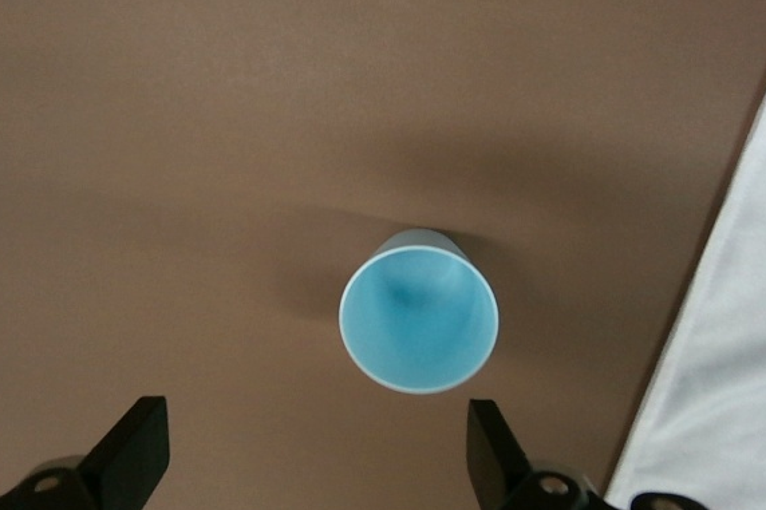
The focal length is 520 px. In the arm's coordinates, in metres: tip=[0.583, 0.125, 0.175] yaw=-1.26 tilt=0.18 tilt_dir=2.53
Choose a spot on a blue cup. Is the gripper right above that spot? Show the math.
Blue cup: pixel (418, 308)
Going straight down, the gripper lands at: (364, 297)
Gap right in the picture ≈ 0.030 m
Gap up in the picture ≈ -0.018 m
Picture right, in the arm's axes = (cos(yaw), sin(yaw)) = (cos(-1.26), sin(-1.26)) = (0.306, -0.952)
Picture up, in the arm's axes = (-sin(yaw), cos(yaw)) = (0.952, 0.306)
Move = gap right × picture right + gap up × picture up = 0.030 × (0.306, -0.952) + (-0.018) × (0.952, 0.306) = (-0.008, -0.034) m
New position = tip + move = (0.583, 0.125) + (-0.008, -0.034) = (0.575, 0.091) m
Length of the move = √((-0.008)² + (-0.034)²) = 0.035 m
Lined up (within 0.02 m)? 0.035 ≥ 0.02, so no
